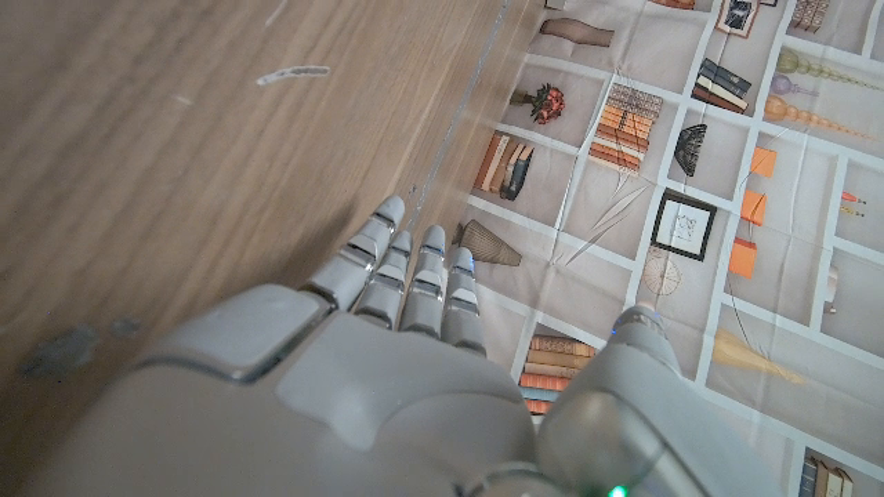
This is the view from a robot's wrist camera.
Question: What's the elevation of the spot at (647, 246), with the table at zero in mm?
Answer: 345 mm

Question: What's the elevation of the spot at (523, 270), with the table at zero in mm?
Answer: 145 mm

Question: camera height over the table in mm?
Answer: 95 mm

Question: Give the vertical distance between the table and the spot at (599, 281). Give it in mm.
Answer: 279 mm

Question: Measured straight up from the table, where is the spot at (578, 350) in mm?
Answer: 277 mm

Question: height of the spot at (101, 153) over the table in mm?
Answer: 0 mm

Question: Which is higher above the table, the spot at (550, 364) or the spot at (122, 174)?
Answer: the spot at (550, 364)

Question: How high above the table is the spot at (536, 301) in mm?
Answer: 185 mm

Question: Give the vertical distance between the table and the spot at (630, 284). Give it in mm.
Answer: 333 mm

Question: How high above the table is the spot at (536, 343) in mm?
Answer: 207 mm

